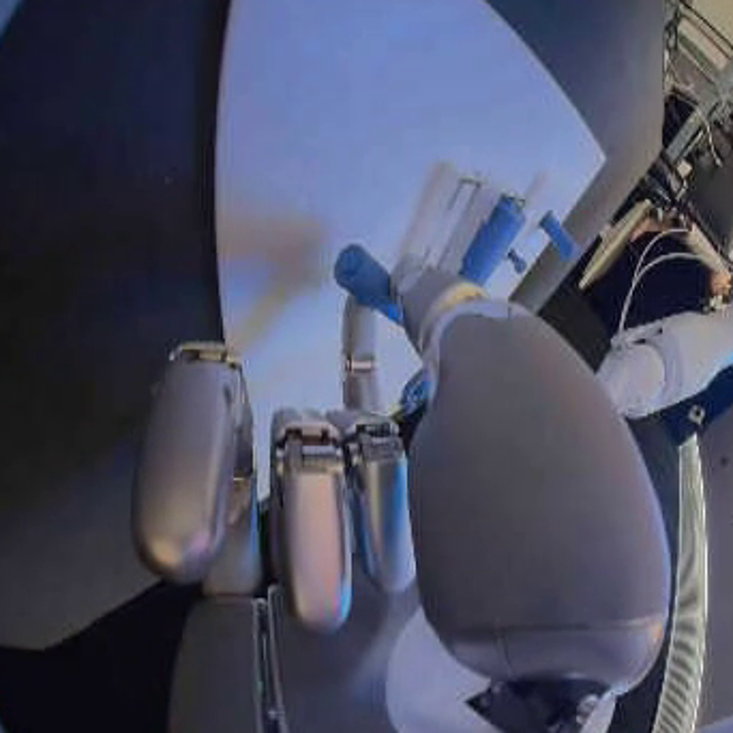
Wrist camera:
the board located at 358,82 camera depth (centimeters):
8.4
depth to the spot at 399,397 (centimeters):
38.6
depth at the spot at 303,258 (centimeters):
13.0
the spot at 566,211 camera depth (centimeters):
27.0
depth of the spot at 365,228 (centimeters):
13.9
the spot at 279,401 observed depth (centimeters):
20.1
camera depth of the spot at 637,346 (centimeters):
29.0
